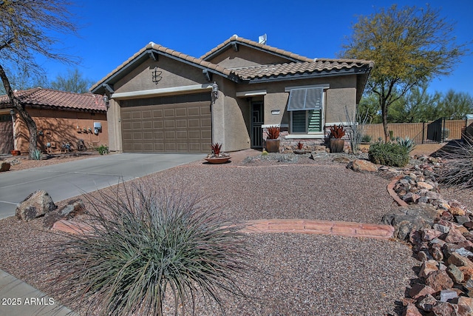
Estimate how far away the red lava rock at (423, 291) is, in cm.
266.8
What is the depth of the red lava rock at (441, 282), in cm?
275.0
